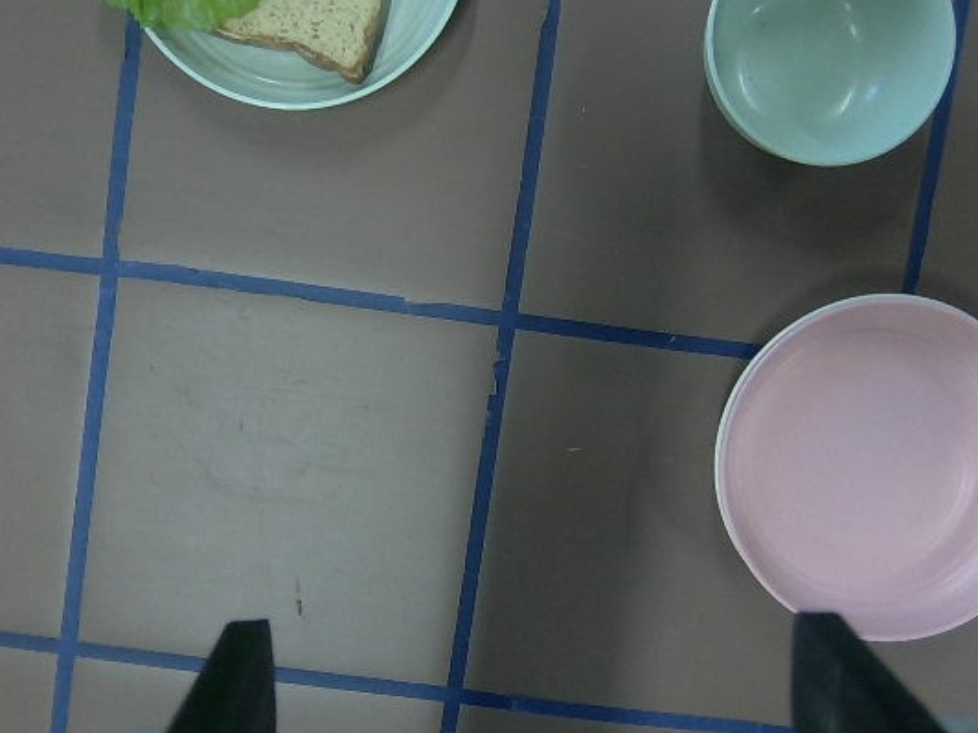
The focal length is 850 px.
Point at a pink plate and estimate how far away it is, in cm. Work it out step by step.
Position in the image: (883, 432)
Opposite edges: (879, 294), (879, 640)
Apparent size = 640 - 294 = 346 px
True size: about 20.9 cm
Depth = focal length * true size / apparent size = 850 * 20.9 / 346 = 51.3 cm
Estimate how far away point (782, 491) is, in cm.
52.4
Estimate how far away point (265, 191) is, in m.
0.513
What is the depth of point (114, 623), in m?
0.532
